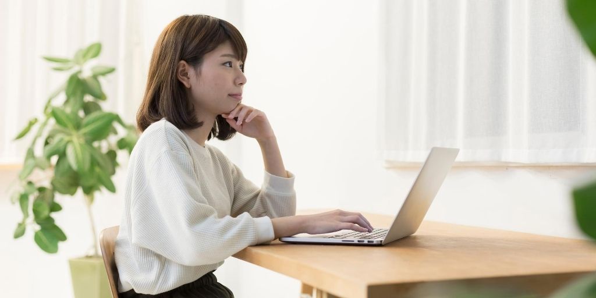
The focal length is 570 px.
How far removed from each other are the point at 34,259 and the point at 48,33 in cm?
118

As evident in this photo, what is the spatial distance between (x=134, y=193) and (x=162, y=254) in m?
0.13

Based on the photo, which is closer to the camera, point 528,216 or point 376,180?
point 528,216

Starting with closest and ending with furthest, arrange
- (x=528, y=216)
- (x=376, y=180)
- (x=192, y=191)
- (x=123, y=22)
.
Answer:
1. (x=192, y=191)
2. (x=528, y=216)
3. (x=376, y=180)
4. (x=123, y=22)

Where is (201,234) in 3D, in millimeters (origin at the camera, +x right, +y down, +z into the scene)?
(-175, 155, 1042)

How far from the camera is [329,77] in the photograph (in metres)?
2.54

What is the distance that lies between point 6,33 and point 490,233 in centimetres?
258

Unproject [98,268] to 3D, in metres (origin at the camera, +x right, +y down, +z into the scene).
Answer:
(-0.86, 0.51, 2.47)

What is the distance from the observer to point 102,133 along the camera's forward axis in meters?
2.52

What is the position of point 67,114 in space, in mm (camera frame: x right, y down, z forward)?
(-1016, -153, 2529)

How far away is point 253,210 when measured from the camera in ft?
4.91

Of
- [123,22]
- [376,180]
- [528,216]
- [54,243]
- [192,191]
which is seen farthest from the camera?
[123,22]

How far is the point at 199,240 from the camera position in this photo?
104cm

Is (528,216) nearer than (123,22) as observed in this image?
Yes

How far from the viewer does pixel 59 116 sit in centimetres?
250

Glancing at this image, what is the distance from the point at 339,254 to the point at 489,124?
2.73ft

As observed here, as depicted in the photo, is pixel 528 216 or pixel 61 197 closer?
pixel 528 216

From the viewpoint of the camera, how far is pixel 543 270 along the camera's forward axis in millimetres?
817

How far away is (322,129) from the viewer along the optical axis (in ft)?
8.57

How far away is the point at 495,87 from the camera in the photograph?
1570 millimetres

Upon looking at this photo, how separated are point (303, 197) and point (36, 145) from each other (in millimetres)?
1367

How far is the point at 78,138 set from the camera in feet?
8.25

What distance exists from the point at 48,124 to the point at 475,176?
2.21 metres
